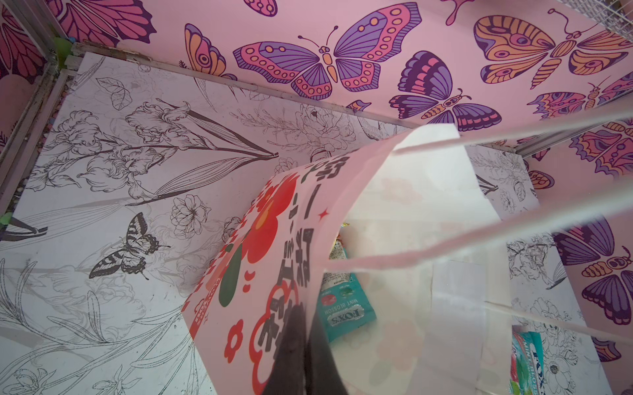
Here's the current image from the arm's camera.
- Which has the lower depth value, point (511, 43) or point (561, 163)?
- Point (511, 43)
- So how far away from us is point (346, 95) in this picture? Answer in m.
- About 0.521 meters
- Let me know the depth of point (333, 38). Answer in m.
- About 0.403 meters
